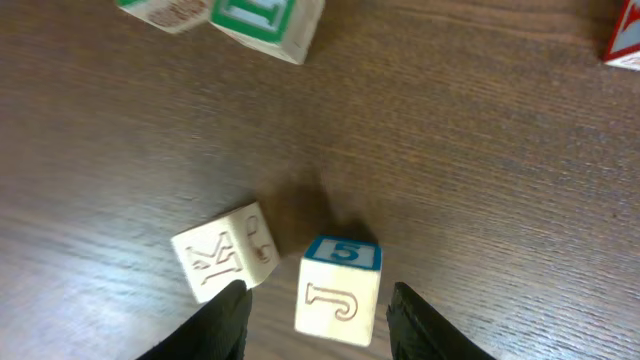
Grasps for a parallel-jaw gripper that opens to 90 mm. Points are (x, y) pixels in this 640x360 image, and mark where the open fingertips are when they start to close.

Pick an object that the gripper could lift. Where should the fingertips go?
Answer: [[228, 298], [239, 176]]

